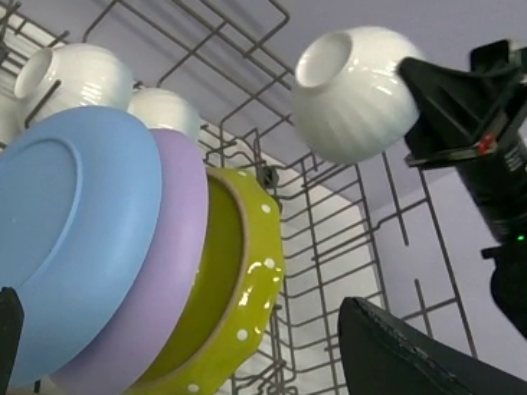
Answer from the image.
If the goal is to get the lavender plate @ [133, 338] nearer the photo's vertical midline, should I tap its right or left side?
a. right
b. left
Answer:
b
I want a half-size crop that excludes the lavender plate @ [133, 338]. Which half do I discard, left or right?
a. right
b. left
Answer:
b
